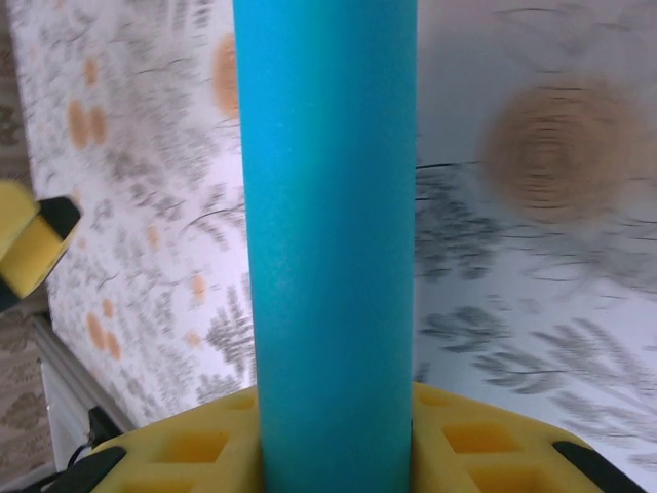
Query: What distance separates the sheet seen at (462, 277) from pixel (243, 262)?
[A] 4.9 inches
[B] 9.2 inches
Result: A
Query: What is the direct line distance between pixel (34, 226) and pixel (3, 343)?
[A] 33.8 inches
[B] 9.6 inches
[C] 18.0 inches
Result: C
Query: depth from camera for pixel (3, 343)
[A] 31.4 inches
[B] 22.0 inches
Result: B
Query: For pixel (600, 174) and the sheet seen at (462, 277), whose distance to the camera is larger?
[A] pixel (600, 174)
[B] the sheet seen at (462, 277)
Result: B
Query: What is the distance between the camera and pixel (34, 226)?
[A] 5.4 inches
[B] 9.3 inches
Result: B
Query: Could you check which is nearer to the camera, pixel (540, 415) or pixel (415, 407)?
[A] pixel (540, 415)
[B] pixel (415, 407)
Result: B
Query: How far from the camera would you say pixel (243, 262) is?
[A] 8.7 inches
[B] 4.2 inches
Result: A
